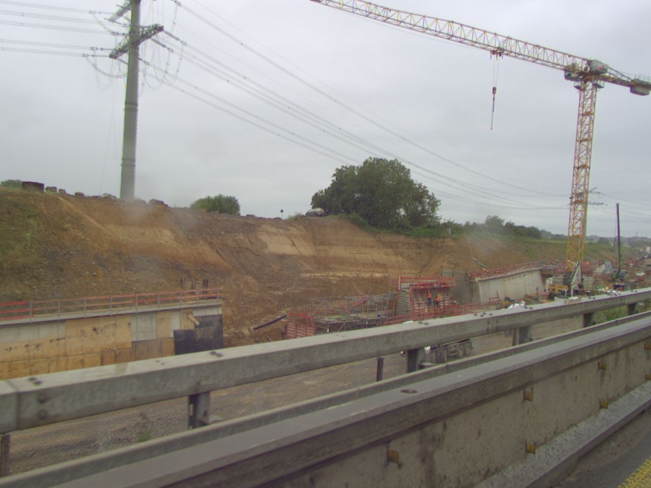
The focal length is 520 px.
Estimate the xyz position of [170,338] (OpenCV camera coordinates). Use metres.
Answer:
(-12.54, 7.36, 40.54)

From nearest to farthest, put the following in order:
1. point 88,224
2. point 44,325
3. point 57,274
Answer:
point 44,325
point 57,274
point 88,224

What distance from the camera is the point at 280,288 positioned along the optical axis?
231 ft

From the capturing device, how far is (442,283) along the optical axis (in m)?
71.5

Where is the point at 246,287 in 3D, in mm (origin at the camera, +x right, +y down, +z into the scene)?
(-10089, 5322, 64921)

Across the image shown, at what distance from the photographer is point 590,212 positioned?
272 ft

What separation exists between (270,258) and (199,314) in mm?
36179

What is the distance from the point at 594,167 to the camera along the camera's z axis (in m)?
82.8

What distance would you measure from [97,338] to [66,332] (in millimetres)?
2337

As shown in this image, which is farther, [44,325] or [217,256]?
[217,256]

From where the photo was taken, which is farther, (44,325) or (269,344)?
(269,344)

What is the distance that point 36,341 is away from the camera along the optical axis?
33.1m

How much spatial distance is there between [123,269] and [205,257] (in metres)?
21.2

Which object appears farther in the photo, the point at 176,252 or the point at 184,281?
the point at 176,252

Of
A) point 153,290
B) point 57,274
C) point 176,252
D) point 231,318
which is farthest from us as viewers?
point 176,252

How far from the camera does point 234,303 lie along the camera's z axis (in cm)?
6027

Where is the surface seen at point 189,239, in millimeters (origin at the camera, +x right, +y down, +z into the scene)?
(-17884, -609, 66328)

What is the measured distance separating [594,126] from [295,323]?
57.1m

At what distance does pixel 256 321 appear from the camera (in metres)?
58.3

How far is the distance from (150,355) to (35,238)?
14.3m

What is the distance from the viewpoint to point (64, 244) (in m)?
42.8

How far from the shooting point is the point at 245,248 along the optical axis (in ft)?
253

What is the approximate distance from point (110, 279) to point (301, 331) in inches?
774
